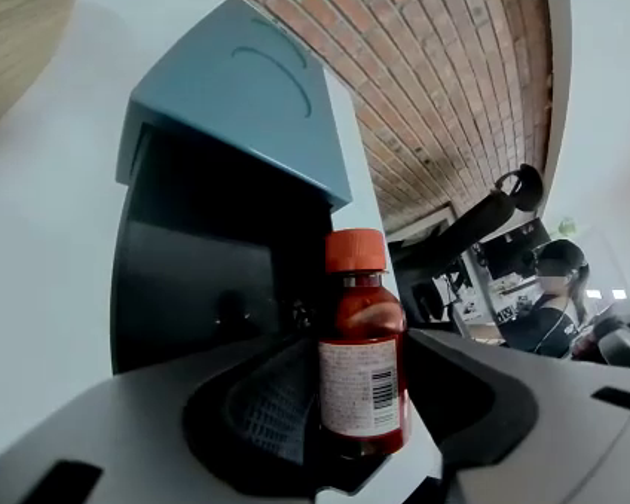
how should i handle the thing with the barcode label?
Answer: hold it gently but firmly around its body and keep it upright in case it leaks.
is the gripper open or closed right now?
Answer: it's partly closed, with its fingers around a small bottle.
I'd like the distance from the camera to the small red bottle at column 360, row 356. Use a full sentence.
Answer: Looking through the camera, the small red bottle at column 360, row 356 is about 88 millimetres away.
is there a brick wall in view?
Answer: yes, there's a brick wall in the background.
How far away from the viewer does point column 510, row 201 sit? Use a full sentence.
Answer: By my estimate, point column 510, row 201 is 598 millimetres from the camera.
